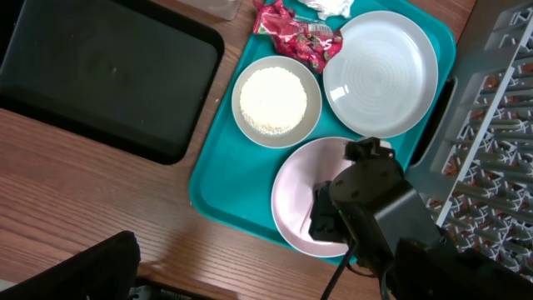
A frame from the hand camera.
Input: Work out how much the end effector should move sideways and vertically to point at the black tray near (110, 62).
Output: 213 mm to the left and 20 mm up.
Input: Approach-axis distance from fingertips to the teal tray near (237, 165), please.
Output: 281 mm.
Input: Quick one: is the teal tray near (237, 165) leftward of the tool tip?
Output: Yep.
Input: How deep is the black tray near (110, 62) relative to the fingertips, in the gripper's pointing direction?
Output: 308 mm.
